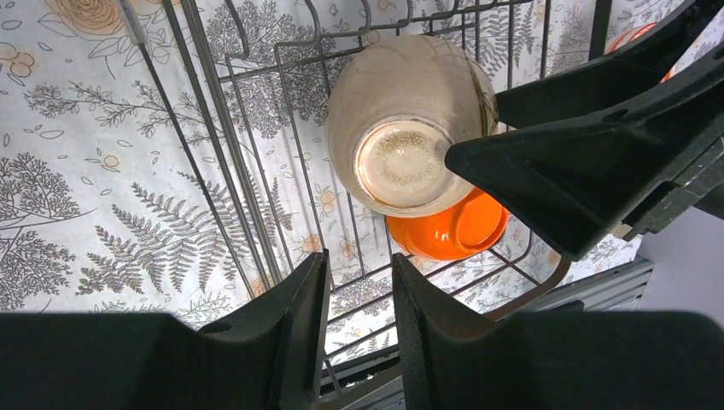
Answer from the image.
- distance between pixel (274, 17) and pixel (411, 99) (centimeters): 12.5
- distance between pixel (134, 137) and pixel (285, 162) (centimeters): 10.2
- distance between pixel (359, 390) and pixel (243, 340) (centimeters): 23.2
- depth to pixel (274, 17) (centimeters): 24.6
